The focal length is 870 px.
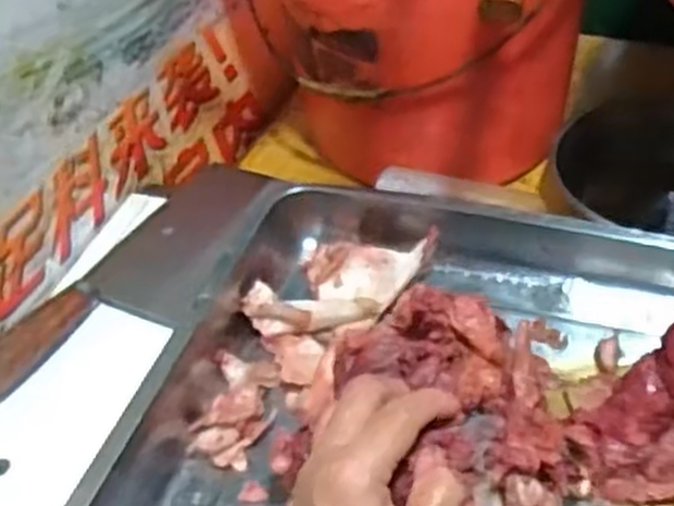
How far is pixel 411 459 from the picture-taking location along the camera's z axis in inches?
16.92

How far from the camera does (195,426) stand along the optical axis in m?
0.567

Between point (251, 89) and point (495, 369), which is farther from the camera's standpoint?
point (251, 89)

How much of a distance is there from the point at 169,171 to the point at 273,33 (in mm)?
221

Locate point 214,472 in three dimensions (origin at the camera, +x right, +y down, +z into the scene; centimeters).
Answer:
(-7.2, 13.6, 55.2)

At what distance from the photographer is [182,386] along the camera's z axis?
0.583 metres

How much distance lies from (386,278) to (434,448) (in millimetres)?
200

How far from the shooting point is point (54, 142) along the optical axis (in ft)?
2.355

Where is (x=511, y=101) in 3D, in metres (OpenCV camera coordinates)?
(0.172, -0.147, 0.831)

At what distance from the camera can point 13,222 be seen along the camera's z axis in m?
0.685

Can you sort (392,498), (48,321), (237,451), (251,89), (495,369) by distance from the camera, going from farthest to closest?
(251,89)
(48,321)
(237,451)
(495,369)
(392,498)

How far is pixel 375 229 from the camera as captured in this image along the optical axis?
2.247ft

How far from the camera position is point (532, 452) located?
432 mm

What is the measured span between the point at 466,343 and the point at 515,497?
0.088 metres

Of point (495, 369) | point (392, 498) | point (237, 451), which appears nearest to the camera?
point (392, 498)

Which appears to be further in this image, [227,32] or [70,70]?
[227,32]

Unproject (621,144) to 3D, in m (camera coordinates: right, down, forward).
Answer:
(0.292, -0.112, 0.857)

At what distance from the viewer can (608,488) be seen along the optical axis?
49.3cm

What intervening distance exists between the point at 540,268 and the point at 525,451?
231 millimetres

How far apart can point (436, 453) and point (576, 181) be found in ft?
1.726

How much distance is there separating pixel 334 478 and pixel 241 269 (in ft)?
0.859

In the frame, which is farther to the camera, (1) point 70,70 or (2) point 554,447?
(1) point 70,70

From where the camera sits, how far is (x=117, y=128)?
0.794m
